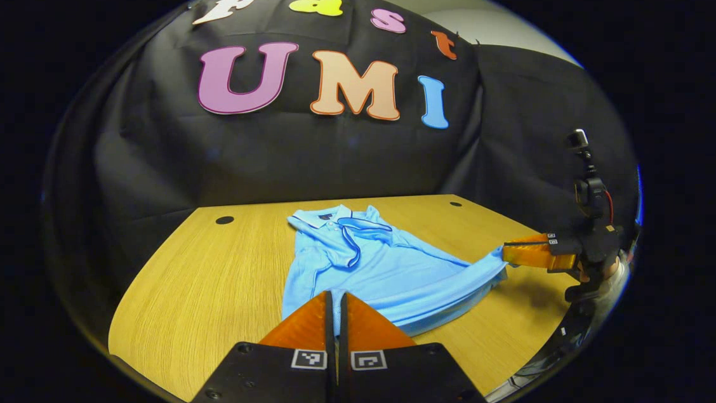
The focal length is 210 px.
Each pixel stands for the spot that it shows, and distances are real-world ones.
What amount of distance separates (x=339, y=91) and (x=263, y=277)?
638 mm

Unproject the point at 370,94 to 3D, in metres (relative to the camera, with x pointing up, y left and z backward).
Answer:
(0.428, -0.052, -0.622)

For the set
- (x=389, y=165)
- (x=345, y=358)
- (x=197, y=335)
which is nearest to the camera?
(x=345, y=358)

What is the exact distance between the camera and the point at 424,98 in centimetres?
71.3

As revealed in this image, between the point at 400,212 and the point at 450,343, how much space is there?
1.543ft

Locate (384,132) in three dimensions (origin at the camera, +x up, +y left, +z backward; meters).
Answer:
(0.284, -0.099, -0.694)

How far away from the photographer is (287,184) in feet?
2.05

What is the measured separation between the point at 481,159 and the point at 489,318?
34.19 inches

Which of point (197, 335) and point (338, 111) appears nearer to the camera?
point (197, 335)

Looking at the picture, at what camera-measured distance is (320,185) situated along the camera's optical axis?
670 mm

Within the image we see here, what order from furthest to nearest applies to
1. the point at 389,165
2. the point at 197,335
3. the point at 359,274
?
1. the point at 389,165
2. the point at 359,274
3. the point at 197,335

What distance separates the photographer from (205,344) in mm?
123

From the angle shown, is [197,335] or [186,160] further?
[186,160]

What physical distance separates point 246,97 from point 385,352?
27.05 inches

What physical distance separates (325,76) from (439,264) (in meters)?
0.68

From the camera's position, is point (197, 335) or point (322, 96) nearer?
point (197, 335)

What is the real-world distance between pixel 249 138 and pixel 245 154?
60 millimetres

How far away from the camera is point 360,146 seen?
0.68 m

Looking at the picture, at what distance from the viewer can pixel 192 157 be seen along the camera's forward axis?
46.4 centimetres

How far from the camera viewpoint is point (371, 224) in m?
0.45

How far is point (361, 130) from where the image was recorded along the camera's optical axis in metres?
0.66

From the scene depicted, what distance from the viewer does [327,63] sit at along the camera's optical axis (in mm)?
523

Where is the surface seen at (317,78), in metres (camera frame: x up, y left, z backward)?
(0.455, 0.117, -0.534)
